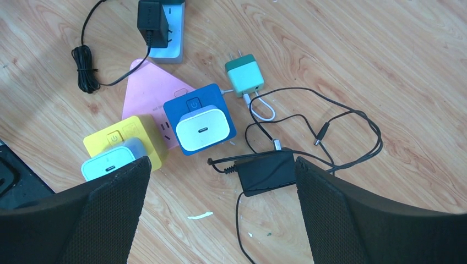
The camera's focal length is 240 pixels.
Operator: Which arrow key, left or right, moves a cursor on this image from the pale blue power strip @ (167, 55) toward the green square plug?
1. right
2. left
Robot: 1. right
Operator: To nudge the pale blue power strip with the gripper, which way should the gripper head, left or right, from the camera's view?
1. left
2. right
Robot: 1. left
